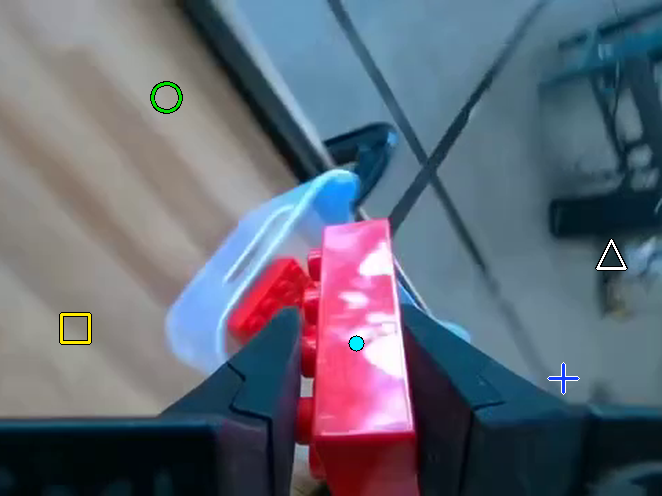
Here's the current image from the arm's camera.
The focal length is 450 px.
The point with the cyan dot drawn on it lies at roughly 3.5 inches from the camera.
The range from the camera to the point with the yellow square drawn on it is 9.2 inches.
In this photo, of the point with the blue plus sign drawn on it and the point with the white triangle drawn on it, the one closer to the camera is the point with the blue plus sign drawn on it.
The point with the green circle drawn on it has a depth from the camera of 11.1 inches.
